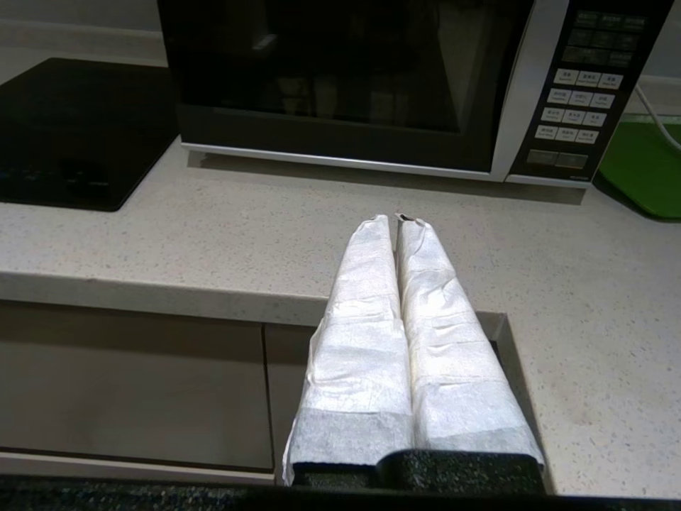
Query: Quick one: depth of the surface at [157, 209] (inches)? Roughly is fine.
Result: It's 19 inches away.
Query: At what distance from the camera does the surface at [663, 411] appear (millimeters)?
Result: Somewhere near 338 millimeters.
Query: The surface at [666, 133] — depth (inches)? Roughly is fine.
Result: I'd estimate 28 inches.
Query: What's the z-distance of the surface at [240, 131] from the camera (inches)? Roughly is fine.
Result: It's 21 inches away.
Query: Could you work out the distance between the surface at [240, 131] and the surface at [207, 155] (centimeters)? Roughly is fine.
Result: 8 centimeters or so.
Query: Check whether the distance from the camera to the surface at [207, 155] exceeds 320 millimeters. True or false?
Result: True.
